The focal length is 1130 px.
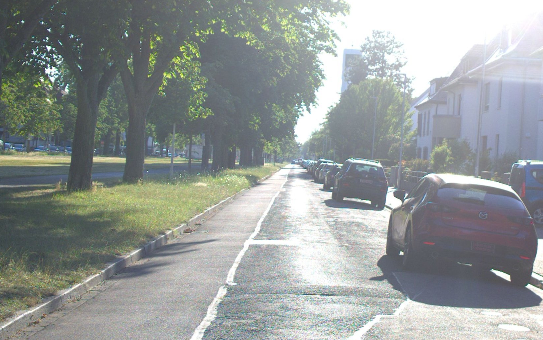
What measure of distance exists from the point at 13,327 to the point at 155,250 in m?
8.78

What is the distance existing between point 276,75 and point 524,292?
54.7 meters

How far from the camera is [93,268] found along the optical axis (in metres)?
14.1

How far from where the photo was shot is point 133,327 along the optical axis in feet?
33.6

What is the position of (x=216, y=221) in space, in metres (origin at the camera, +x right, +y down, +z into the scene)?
(-1.34, 1.25, 27.49)

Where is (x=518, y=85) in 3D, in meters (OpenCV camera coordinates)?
(13.21, -4.46, 60.55)

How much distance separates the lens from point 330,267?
1609 cm

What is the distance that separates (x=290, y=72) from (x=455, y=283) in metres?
57.9

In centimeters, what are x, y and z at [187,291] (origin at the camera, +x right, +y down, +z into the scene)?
(-97, 138, 1300)

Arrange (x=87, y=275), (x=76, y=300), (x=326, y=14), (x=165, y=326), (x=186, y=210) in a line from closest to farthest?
(x=165, y=326) < (x=76, y=300) < (x=87, y=275) < (x=186, y=210) < (x=326, y=14)

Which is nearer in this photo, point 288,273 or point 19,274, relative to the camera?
point 19,274

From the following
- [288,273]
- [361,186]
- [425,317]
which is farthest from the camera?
[361,186]

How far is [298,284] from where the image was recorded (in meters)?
13.7

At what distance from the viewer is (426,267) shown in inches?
631

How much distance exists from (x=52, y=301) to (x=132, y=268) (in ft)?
14.5

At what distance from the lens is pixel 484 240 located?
1535 cm

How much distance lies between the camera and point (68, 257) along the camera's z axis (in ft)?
48.0

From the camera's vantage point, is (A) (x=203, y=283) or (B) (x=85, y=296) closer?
(B) (x=85, y=296)

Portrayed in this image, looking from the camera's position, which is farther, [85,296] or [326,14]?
[326,14]

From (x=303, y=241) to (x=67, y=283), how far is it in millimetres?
8799

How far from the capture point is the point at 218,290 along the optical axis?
1302cm

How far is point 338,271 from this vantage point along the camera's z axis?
15.6 meters

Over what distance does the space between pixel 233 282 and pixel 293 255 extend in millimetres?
4096
